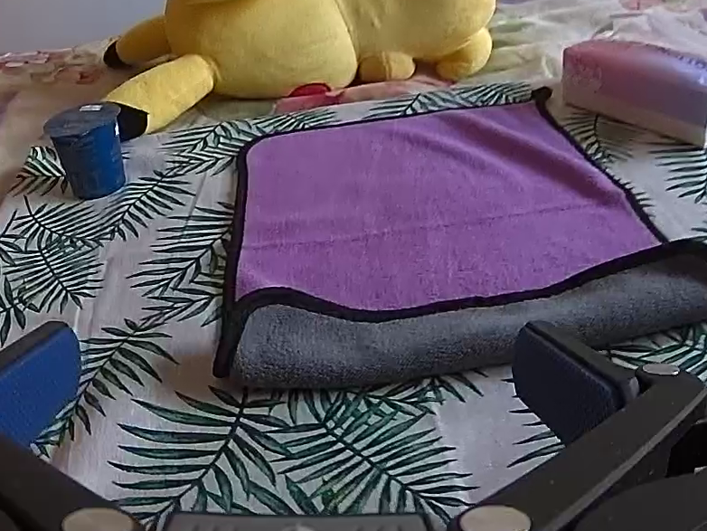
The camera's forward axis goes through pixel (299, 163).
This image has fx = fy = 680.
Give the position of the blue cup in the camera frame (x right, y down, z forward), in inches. (-7.0, -1.2, 20.9)
